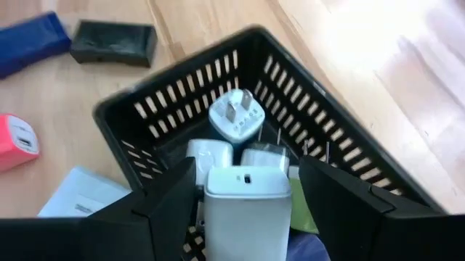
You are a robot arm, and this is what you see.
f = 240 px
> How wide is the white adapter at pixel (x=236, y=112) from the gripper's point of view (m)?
Looks like 0.03 metres.
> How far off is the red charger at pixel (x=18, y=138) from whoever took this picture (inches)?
6 inches, roughly.
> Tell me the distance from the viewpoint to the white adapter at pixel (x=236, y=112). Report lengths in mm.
The white adapter at pixel (x=236, y=112) sits about 140 millimetres away.
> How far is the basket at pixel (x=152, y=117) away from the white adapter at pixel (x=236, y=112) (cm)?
Straight line: 5 centimetres.
